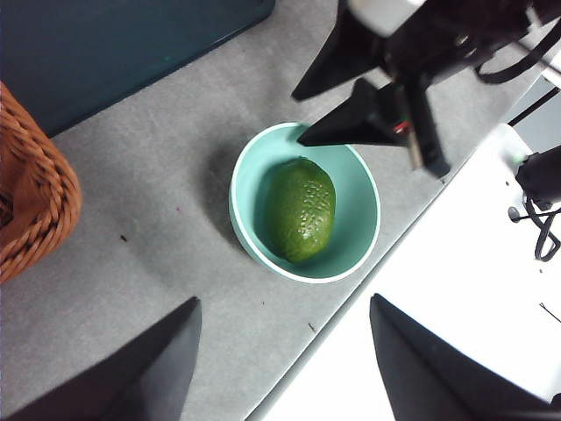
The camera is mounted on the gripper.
### Does the wicker basket at pixel (39,188) lie more than 27 centimetres away from the gripper's fingertips in a direct line?
(1) No
(2) Yes
1

### If the bowl at pixel (273,146) were picked up and set down at the wicker basket at pixel (39,188), which way would it have moved across the image: left or right?
(1) left
(2) right
1

### When the wicker basket at pixel (39,188) is moved over to the bowl at pixel (273,146), does it end up farther from the camera or closer to it?
(1) farther
(2) closer
1

